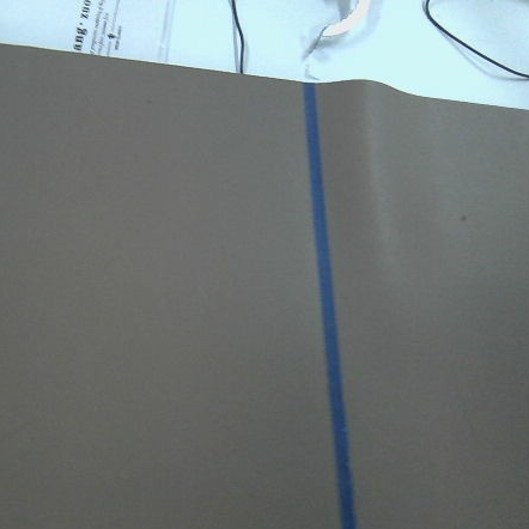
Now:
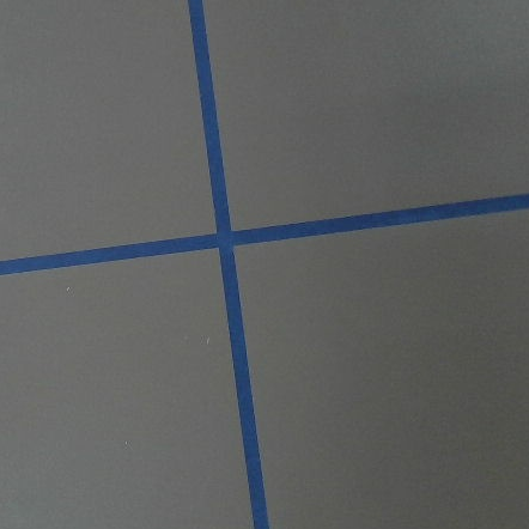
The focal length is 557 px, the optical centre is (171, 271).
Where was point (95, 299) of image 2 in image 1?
out of view
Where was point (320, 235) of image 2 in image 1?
out of view
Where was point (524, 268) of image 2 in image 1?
out of view
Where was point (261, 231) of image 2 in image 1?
out of view
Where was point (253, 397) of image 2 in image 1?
out of view
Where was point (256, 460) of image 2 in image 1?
out of view
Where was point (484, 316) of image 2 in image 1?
out of view
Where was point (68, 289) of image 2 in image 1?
out of view
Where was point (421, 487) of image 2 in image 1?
out of view
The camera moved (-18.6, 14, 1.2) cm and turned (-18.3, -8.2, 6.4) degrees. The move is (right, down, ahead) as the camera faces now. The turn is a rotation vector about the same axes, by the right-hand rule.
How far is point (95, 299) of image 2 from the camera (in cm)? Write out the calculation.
Match in image 1: out of view, so can't triangulate
Depth by eye ~ 39.0 cm
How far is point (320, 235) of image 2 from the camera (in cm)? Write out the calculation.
Match in image 1: out of view, so can't triangulate
Depth by eye ~ 37.4 cm
